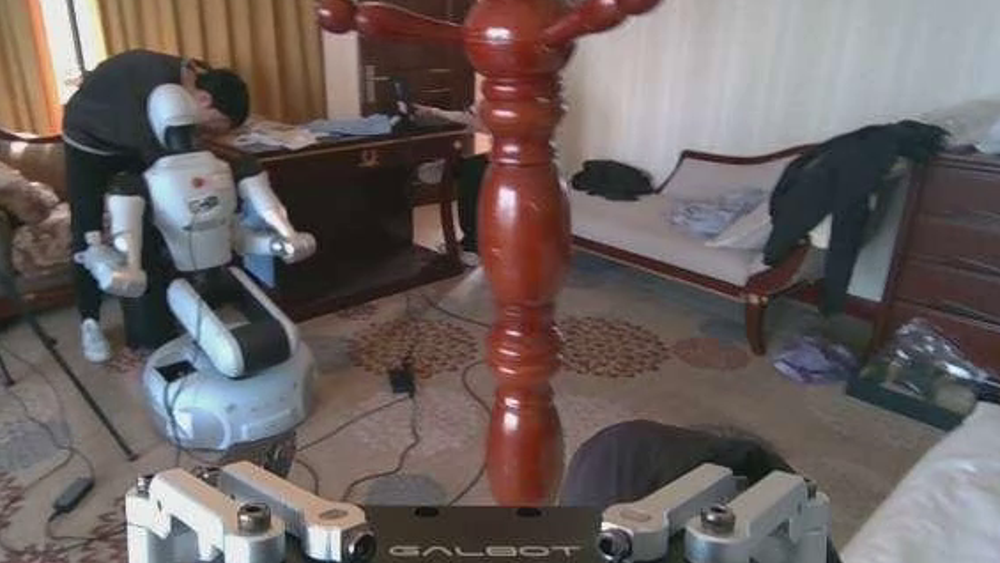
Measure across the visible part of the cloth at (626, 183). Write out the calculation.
Real size ≈ 40.2 cm
Endpoints: (581, 171), (651, 191)
Apparent size = √((651 − 581)² + (191 − 171)²) = 73 px
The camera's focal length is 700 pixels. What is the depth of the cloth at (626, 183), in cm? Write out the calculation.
Distance from the camera = focal length × real size ÷ apparent size = 700 × 40.2 ÷ 73 = 385.5 cm
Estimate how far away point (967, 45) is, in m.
2.70
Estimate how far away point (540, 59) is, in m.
0.54
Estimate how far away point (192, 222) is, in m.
2.22
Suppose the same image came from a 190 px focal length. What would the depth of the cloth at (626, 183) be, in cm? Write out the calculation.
Distance from the camera = focal length × real size ÷ apparent size = 190 × 40.2 ÷ 73 = 104.6 cm
